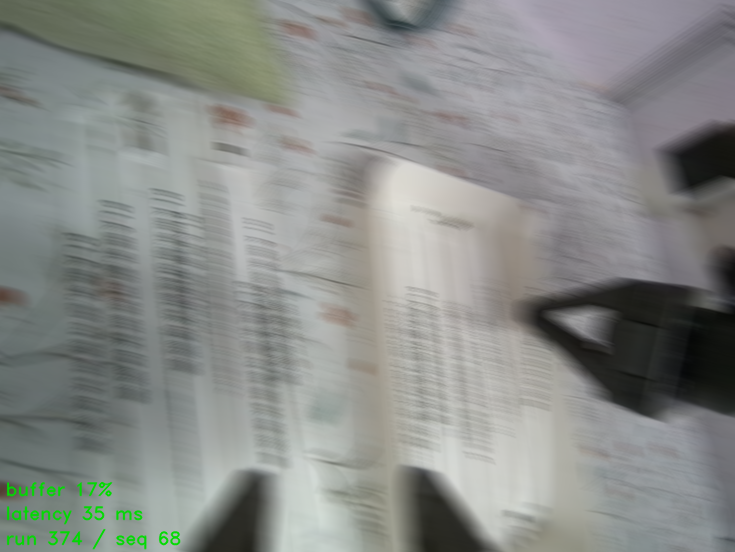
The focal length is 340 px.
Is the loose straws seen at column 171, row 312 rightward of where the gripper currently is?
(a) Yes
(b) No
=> (b)
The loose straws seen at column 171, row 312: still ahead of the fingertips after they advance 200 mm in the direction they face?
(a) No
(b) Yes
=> (a)
